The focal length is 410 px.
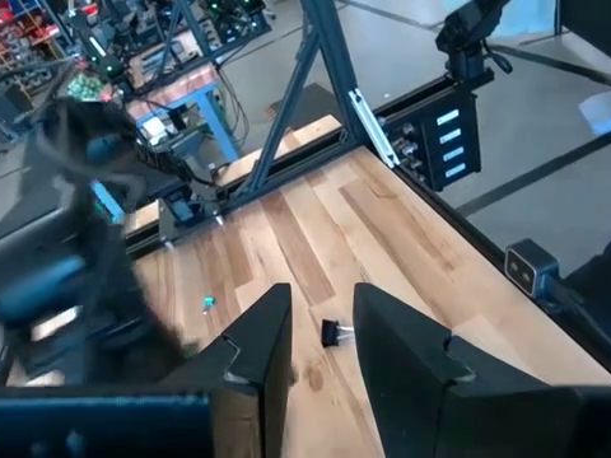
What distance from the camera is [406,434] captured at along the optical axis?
74 mm

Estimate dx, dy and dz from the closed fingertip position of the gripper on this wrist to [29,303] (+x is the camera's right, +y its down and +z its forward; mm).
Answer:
(-158, 21, 110)

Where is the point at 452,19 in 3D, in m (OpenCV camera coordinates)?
(0.262, -0.375, 0.745)

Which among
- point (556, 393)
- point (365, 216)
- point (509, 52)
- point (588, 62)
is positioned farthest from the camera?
point (509, 52)

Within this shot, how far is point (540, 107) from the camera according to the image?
2.202 metres

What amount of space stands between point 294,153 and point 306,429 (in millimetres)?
542

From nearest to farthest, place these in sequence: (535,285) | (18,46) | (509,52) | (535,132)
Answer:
(535,285) → (535,132) → (509,52) → (18,46)

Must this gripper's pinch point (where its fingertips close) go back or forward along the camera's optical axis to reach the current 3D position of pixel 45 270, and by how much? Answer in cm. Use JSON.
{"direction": "forward", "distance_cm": 11.2}

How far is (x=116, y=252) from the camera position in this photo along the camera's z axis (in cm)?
24.4

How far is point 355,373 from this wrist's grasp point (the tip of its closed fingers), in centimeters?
38.1

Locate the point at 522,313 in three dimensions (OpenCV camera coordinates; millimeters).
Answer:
(232, 91, 446)

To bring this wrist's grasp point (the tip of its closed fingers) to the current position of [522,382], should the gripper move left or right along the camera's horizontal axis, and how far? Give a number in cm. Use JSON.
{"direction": "right", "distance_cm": 2.6}

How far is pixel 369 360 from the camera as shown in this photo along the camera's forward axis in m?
0.093

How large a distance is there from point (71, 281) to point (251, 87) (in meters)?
3.715

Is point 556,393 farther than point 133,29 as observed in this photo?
No

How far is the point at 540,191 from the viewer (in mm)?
1761

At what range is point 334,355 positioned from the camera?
486 mm

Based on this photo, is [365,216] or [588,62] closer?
[365,216]

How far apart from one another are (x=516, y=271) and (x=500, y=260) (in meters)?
0.050

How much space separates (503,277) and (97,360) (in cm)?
43.4

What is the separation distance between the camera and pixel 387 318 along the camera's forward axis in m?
0.084

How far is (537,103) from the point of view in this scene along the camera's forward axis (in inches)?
87.82

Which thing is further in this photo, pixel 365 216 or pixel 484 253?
pixel 365 216

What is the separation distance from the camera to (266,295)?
9.6 cm

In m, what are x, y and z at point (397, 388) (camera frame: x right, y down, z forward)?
(0.017, 0.030, 0.078)

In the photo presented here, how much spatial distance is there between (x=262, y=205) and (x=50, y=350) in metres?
0.564
